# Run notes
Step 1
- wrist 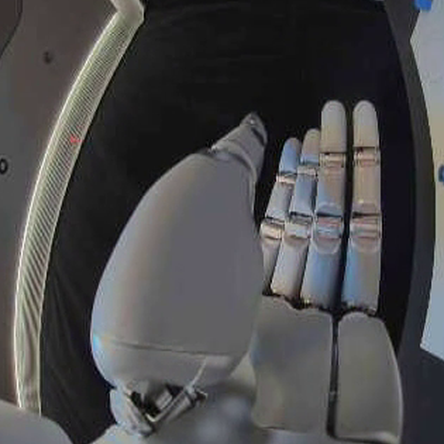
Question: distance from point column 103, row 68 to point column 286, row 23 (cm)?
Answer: I'd say 117.9 cm.

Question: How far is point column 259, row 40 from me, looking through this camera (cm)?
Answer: It's roughly 66.9 cm from the lens.

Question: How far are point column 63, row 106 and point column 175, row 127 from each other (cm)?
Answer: 85.2 cm

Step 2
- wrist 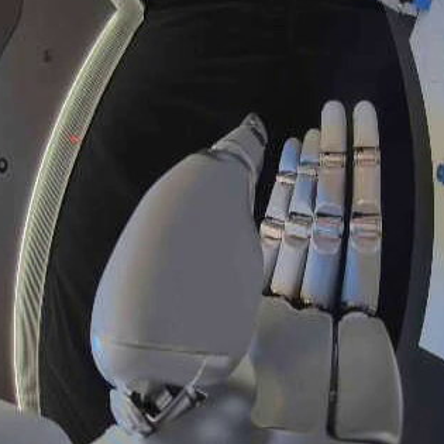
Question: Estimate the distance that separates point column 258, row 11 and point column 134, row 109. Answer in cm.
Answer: Somewhere around 75.8 cm.

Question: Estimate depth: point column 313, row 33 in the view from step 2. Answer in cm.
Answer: About 57.5 cm.

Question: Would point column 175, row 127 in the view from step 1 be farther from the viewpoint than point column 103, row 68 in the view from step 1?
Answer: no

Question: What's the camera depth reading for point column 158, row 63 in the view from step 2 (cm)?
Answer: It's about 85.6 cm away.

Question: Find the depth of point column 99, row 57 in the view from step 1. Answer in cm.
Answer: That's 94.4 cm.

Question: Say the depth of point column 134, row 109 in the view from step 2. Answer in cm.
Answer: It's roughly 84.1 cm from the lens.

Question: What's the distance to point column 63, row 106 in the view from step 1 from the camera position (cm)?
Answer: 86.4 cm from the camera.

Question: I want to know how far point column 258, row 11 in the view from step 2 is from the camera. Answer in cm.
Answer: Around 69.8 cm.

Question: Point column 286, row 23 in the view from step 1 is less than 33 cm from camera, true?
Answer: no

